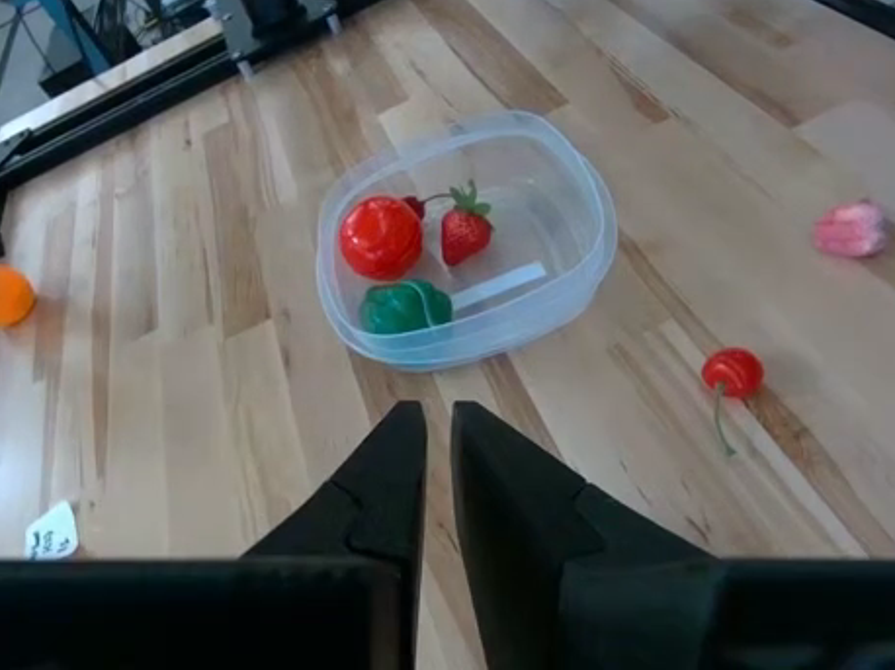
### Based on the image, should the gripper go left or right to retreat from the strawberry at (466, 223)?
Left.

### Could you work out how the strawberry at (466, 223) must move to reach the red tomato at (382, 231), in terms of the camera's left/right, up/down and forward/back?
Left by 5.2 cm, down by 0.5 cm, forward by 0.2 cm.

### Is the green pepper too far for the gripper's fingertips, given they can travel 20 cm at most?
Yes.

